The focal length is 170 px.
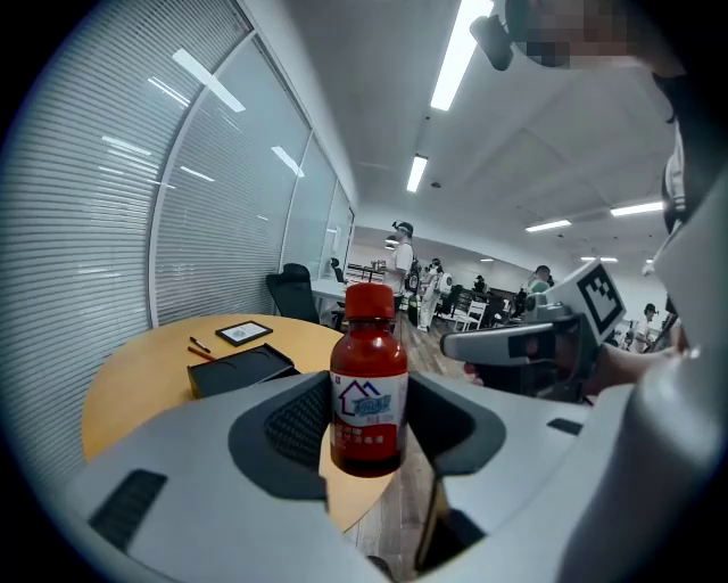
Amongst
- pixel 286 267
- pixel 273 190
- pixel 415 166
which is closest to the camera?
pixel 273 190

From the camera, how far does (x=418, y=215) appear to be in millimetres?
3971

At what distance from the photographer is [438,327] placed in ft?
12.358

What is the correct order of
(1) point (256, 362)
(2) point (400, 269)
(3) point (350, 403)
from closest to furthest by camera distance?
1. (3) point (350, 403)
2. (1) point (256, 362)
3. (2) point (400, 269)

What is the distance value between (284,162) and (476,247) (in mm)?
4539

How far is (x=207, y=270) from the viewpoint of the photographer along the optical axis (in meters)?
0.739

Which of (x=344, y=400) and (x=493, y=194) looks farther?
(x=493, y=194)

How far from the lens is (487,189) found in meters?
3.131

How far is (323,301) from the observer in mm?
2794

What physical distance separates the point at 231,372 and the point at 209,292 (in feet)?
2.438

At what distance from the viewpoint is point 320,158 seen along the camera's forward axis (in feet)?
5.386

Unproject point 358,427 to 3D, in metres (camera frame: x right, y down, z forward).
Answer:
(-0.003, 0.068, 0.073)

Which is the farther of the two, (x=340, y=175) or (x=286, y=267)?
(x=340, y=175)

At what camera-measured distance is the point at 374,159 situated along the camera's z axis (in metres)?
3.210

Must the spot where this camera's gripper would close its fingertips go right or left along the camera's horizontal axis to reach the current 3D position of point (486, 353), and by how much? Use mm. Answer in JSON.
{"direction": "right", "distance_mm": 98}

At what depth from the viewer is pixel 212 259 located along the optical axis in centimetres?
75.7

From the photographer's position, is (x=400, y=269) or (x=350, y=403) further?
(x=400, y=269)

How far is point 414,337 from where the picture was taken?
2.941 metres

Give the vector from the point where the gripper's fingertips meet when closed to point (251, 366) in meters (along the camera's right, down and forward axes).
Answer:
(-0.304, 0.143, 0.270)

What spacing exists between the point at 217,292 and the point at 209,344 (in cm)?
50.8

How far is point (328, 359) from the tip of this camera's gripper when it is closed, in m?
0.575

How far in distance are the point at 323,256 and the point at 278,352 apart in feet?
7.346

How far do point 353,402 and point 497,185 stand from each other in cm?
465.6

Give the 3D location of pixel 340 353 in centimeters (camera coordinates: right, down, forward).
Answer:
(-1.3, 3.2, 8.6)

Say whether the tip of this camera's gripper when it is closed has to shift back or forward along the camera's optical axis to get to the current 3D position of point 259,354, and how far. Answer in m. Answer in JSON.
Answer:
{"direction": "forward", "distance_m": 0.329}

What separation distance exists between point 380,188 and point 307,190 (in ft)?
9.543

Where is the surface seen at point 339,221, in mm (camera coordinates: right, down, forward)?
(-462, -1242, 2923)
